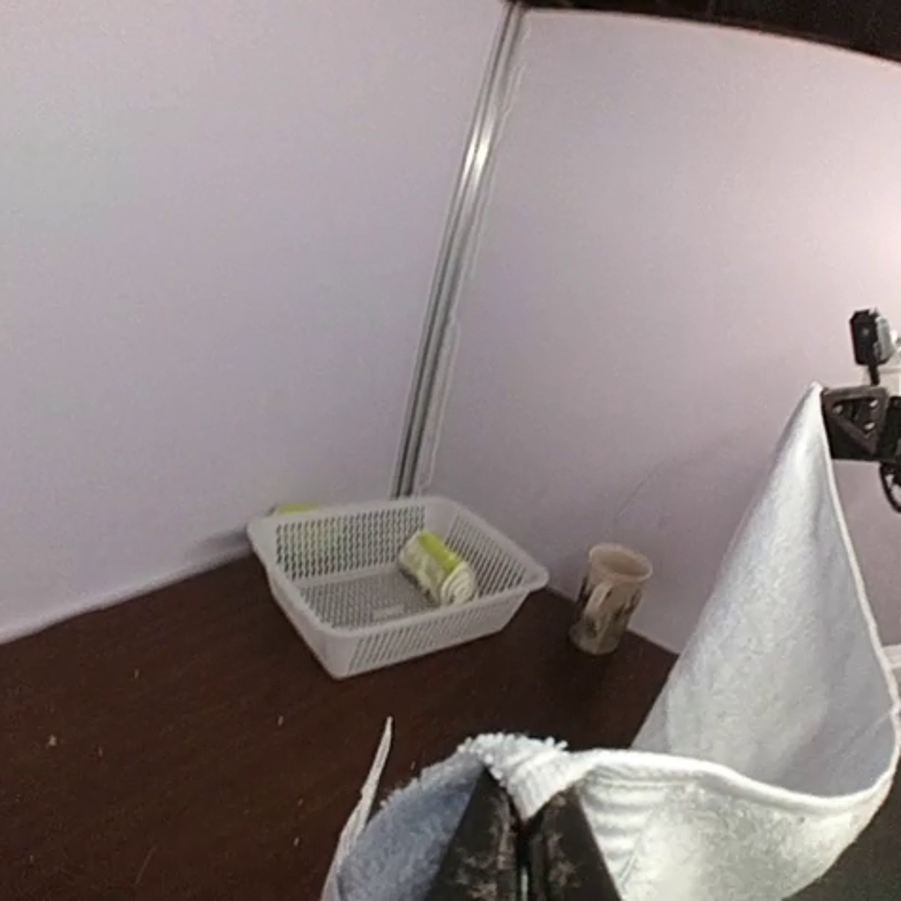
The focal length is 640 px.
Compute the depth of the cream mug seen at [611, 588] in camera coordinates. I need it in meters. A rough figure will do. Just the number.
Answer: 0.84
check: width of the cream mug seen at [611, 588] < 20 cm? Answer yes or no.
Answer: Yes
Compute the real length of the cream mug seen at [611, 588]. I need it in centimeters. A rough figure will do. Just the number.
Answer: 16
